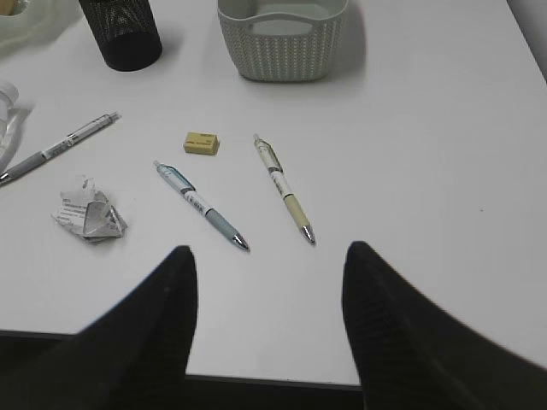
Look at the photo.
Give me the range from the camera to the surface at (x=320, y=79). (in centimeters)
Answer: 51.6
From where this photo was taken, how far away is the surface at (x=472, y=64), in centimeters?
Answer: 52.0
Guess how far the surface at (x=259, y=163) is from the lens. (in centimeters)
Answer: 43.8
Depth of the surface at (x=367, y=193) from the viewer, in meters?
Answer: 0.408
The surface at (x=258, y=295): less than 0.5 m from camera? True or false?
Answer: True.
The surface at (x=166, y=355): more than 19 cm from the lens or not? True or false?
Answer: False.
